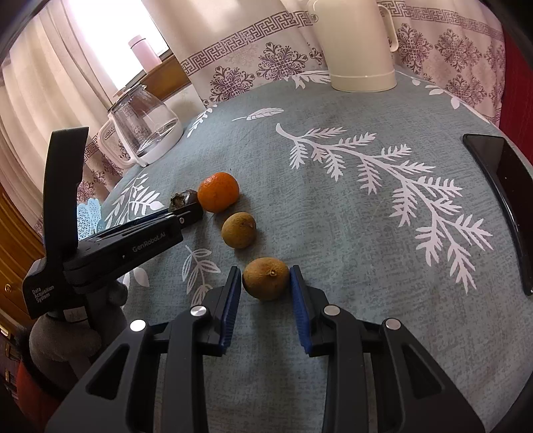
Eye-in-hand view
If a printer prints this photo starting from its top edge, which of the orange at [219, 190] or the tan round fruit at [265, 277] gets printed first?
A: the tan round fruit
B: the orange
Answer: B
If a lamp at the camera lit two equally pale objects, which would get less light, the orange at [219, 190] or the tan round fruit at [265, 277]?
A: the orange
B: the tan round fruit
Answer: A
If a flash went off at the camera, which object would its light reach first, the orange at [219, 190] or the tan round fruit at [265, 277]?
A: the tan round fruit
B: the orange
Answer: A
